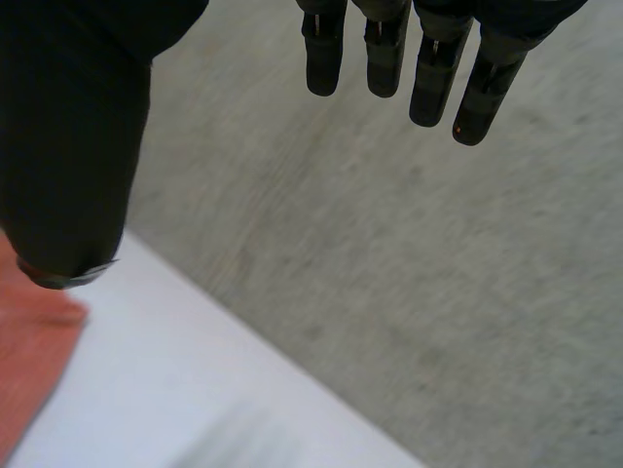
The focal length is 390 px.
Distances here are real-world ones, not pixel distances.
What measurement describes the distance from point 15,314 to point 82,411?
0.147 metres

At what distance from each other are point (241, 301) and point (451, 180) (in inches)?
17.03

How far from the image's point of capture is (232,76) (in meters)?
0.733

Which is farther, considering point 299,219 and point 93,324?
point 299,219

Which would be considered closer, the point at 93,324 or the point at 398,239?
the point at 93,324

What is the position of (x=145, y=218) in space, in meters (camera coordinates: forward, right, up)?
(0.786, -0.334, 0.024)

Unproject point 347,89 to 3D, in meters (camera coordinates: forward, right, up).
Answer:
(0.674, 0.069, 0.249)

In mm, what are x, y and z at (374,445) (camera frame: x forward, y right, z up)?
(608, 106, -342)

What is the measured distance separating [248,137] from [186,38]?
0.246 meters

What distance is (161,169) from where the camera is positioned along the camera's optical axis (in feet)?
2.544

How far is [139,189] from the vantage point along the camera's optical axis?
0.791 m

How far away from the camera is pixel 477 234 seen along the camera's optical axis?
0.618 m

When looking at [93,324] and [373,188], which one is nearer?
[93,324]

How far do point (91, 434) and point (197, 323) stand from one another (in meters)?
0.285

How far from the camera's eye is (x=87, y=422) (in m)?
0.356

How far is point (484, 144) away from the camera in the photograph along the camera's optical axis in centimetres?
61.4

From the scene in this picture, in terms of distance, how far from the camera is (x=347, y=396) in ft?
2.218

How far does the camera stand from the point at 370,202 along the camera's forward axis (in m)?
0.664

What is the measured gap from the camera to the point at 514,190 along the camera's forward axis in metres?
0.603

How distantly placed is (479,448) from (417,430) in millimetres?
99

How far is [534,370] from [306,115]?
1.861ft
